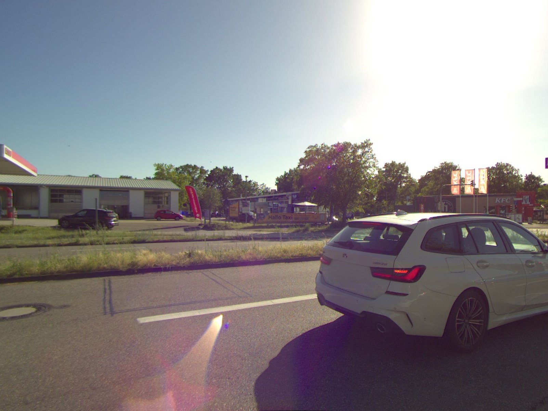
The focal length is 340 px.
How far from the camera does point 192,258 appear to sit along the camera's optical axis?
868 cm

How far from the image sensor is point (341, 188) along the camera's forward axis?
3018cm

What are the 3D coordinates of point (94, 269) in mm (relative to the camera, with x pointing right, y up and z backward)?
(-3877, -1328, -7607)

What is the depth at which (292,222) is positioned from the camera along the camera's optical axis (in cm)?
3507

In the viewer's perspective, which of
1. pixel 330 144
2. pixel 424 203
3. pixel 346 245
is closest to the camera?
pixel 346 245

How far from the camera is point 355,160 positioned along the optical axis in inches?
1264

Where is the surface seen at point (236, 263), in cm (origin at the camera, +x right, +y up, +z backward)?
(-96, -147, -893)

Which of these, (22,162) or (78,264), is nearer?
(78,264)

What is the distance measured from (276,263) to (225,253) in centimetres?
142

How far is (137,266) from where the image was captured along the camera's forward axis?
7.94 meters

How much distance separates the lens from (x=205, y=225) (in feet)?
101

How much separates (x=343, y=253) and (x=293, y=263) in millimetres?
5460

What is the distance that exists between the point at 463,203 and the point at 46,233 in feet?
248

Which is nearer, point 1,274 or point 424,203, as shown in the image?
point 1,274

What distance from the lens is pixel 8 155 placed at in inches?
1170

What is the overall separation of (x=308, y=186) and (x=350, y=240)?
26.4 m

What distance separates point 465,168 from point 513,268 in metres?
59.0

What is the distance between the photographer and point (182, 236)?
827 inches

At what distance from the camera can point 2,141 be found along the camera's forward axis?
28.0 meters

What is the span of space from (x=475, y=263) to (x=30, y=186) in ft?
186

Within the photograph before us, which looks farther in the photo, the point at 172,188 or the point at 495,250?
the point at 172,188

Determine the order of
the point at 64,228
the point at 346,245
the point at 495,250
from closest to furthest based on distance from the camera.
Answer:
the point at 346,245
the point at 495,250
the point at 64,228

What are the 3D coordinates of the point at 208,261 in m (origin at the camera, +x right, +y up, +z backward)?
(-1.65, -1.37, -8.72)
